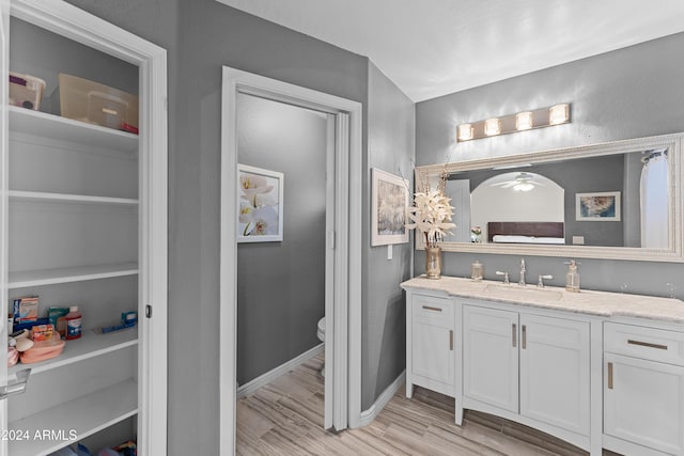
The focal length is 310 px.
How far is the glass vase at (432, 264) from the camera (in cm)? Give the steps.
Opposite edges: (433, 246), (433, 279)
Real size ~ 27.7 cm
Size in pixels = 279 - 246 = 33 px
Distance = focal length * real size / size in pixels = 310 * 27.7 / 33 = 260.2 cm
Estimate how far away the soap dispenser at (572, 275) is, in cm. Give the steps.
Opposite edges: (573, 260), (572, 291)
Real size ~ 22.5 cm
Size in pixels = sqrt((573 - 572)**2 + (291 - 260)**2) = 31 px
Distance = focal length * real size / size in pixels = 310 * 22.5 / 31 = 225.0 cm
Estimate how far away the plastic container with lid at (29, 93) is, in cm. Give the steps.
Opposite edges: (8, 83), (44, 91)
Real size ~ 14.0 cm
Size in pixels = sqrt((44 - 8)**2 + (91 - 83)**2) = 37 px
Distance = focal length * real size / size in pixels = 310 * 14.0 / 37 = 117.3 cm
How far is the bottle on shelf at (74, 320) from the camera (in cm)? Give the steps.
Opposite edges: (73, 306), (73, 339)
Real size ~ 15.3 cm
Size in pixels = 339 - 306 = 33 px
Distance = focal length * real size / size in pixels = 310 * 15.3 / 33 = 143.7 cm
